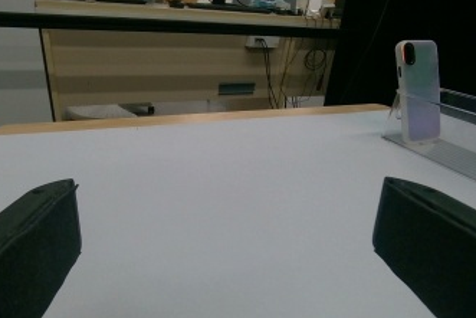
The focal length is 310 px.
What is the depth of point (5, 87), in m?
1.256
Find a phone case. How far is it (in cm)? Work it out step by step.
Pixel: (417, 61)
Edges: (415, 41), (422, 142)
Span in the image = √((422 - 415)² + (142 - 41)²) = 101 px
Real span ≈ 14.5 cm
Distance = focal length × real span / span in the image = 310 × 14.5 / 101 = 44.5 cm
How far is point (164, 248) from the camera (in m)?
0.238
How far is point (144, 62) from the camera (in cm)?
142.5
